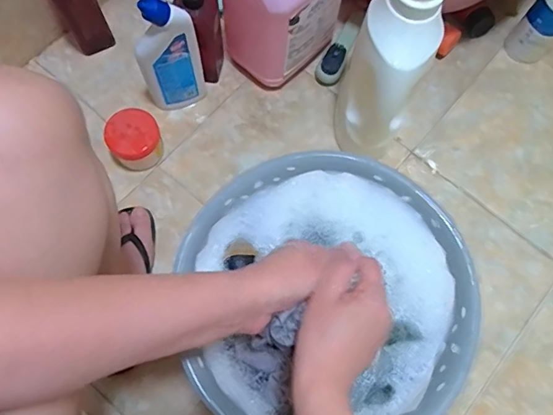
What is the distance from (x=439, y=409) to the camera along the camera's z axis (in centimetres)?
43.3

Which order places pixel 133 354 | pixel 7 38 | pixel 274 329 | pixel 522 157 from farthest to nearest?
pixel 522 157, pixel 7 38, pixel 274 329, pixel 133 354

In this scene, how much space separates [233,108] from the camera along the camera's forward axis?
0.721m

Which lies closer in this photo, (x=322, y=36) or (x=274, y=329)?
(x=274, y=329)

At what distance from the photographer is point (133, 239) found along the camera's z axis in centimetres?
64.5

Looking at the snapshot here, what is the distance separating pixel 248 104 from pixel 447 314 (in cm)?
41.9

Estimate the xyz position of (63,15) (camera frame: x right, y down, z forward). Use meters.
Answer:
(-0.281, -0.253, 0.628)

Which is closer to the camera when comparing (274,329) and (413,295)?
(274,329)

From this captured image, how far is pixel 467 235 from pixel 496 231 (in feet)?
0.143

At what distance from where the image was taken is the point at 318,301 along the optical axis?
0.375 m

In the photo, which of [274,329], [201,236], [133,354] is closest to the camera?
[133,354]

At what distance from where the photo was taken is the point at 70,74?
694 mm

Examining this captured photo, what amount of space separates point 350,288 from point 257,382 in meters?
0.152

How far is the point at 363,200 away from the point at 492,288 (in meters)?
0.301

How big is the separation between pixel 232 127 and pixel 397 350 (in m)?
0.401

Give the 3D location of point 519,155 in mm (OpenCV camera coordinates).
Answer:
(363, -78, 710)

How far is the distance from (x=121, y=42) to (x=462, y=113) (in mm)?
528

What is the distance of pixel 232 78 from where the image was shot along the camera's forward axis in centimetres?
73.4

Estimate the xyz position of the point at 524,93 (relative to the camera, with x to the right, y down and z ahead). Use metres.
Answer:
(0.378, -0.174, 0.727)

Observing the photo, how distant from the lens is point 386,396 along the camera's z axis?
1.503ft

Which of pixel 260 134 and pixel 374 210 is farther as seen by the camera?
pixel 260 134

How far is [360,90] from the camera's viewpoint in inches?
24.12

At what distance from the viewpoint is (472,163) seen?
0.711 metres
